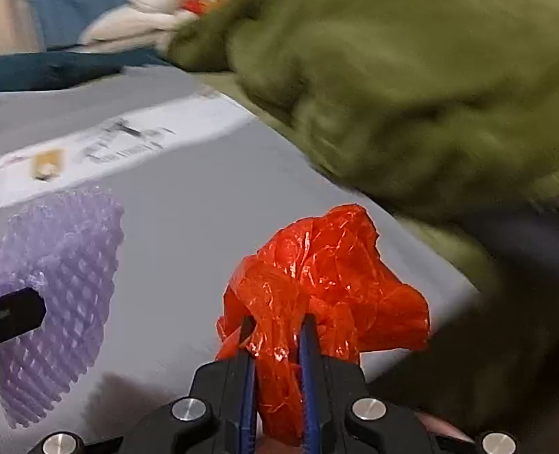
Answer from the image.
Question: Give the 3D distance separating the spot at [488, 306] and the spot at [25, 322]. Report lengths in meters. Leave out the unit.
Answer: 0.376

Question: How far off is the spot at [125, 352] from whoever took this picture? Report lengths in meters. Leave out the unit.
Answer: 0.304

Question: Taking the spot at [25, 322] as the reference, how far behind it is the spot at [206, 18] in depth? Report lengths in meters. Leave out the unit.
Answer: 1.004

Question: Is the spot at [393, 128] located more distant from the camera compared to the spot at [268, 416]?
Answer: yes

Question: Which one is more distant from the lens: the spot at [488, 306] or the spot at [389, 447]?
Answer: spot at [488, 306]

